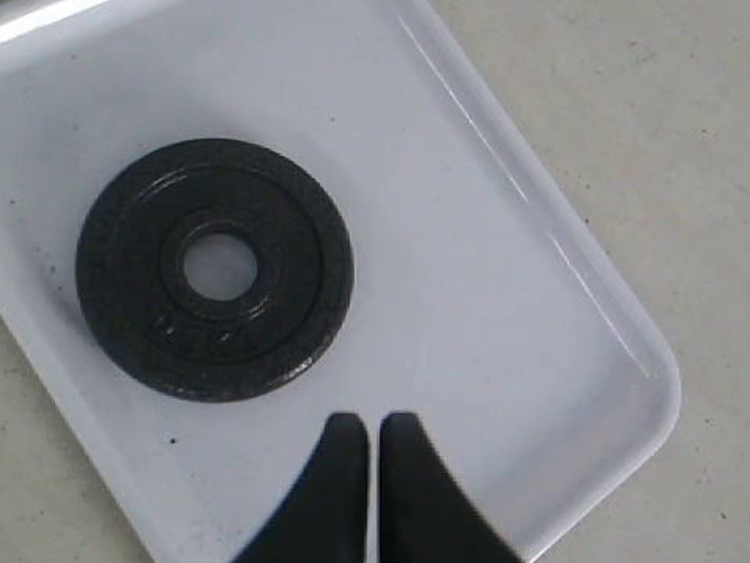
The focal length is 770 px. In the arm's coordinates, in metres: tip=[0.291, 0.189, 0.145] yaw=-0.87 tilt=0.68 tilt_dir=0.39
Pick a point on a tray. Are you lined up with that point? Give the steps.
Tray: at (492, 268)
Spot straight below the gripper: (263, 474)
Gap right in the image: about 0.085 m
Gap up in the image: about 0.079 m
Image right, in the arm's axes = (cos(yaw), sin(yaw)) = (cos(-0.87), sin(-0.87)) = (0.645, -0.764)
Image up, in the arm's axes = (-sin(yaw), cos(yaw)) = (0.764, 0.645)
Move = gap right * image right + gap up * image up = 0.085 * (0.645, -0.764) + 0.079 * (0.764, 0.645) = (0.115, -0.014) m
New position = tip + move = (0.291, 0.189) + (0.115, -0.014) = (0.406, 0.175) m
Length of the move = sqrt(0.115^2 + (-0.014)^2) = 0.116 m
Lined up (within 0.02 m)? 0.116 >= 0.02, so no
